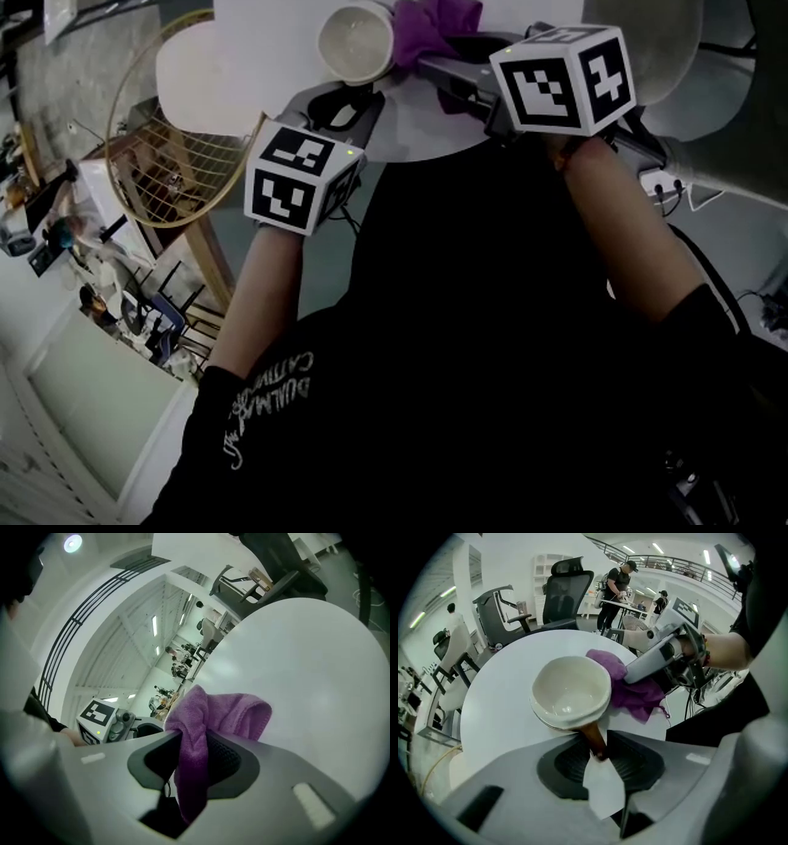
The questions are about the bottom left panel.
> Is the point at (214, 615) less than 5 meters out from the lens? Reply YES or NO.
YES.
> Is the point at (137, 696) less than 7 meters out from the lens? Reply YES or NO.
YES.
> Is the point at (266, 652) less than 0.2 meters out from the lens? Reply YES or NO.
YES.
> Is the point at (137, 647) less than 4.7 meters out from the lens? Reply YES or NO.
YES.
> Is the point at (191, 619) less than 6 meters out from the lens? Reply YES or NO.
YES.
> Is the point at (183, 624) less than 2 meters out from the lens? Reply YES or NO.
NO.
